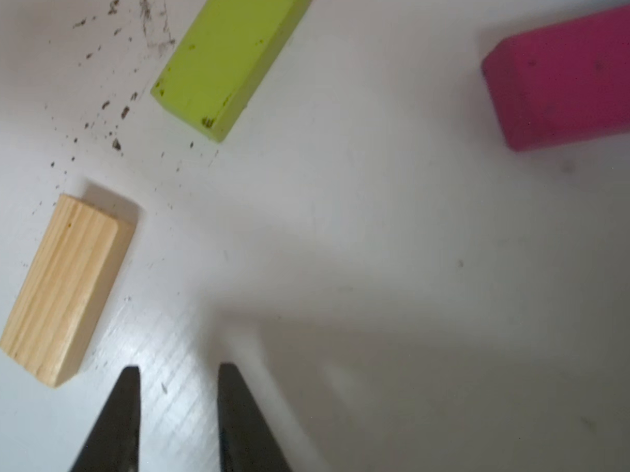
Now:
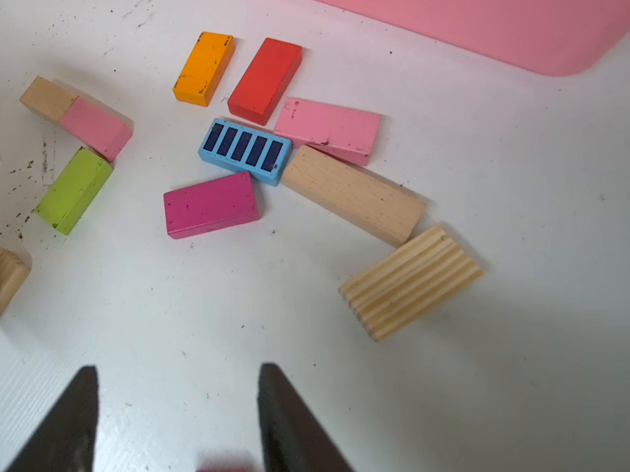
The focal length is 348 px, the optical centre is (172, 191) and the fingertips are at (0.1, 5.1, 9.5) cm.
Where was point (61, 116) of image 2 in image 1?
out of view
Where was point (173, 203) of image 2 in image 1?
[544, 60]
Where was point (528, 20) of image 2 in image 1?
out of view
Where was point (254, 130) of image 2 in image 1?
out of view
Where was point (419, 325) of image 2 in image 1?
out of view
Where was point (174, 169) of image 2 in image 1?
out of view
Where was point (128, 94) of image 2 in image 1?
out of view
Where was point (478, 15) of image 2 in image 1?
out of view
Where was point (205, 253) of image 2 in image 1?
[603, 177]
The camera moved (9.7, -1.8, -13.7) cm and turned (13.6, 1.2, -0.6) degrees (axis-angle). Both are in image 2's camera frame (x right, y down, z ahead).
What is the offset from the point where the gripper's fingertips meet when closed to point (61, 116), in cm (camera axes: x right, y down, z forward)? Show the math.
Match in image 1: out of view, so can't triangulate
Estimated depth ≈ 30.4 cm
Right of the camera ≈ -9.7 cm
Down from the camera ≈ -6.1 cm
Offset = (right, down, depth) - fingertips = (-9.7, -6.1, 30.4) - (0.1, 5.1, 9.5) = (-9.8, -11.2, 20.9) cm
If I closed now, would that point be between the fingertips? no
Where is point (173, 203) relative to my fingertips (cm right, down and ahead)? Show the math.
Match in image 1: (544, 60)
Lens distortion: small
Without the rotation = (544, 60) rotated by (-13.6, -1.2, 0.6) degrees = (510, 153)
Parallax in x = 510 - 173 = 337 px
Pixels from centre = 510 - 172 = 338 px
Depth = (focal length * move right - pixels from centre * move ahead) / parallax = (348 * 9.7 - 338 * (-13.7)) / 337 = (3375.6 - (-4630.6)) / 337 = 8006.2 / 337 = 23.8 cm
Right of the camera = (x - centre x) * depth / focal length = (173 - 172) * 23.8 / 348 = 0.1 cm
Down from the camera = (y - centre y) * depth / focal length = (203 - 191) * 23.8 / 348 = 0.8 cm
Offset = (right, down, depth) - fingertips = (0.1, 0.8, 23.8) - (0.1, 5.1, 9.5) = (0.0, -4.3, 14.3) cm
If I closed now, would that point be between the fingertips? no
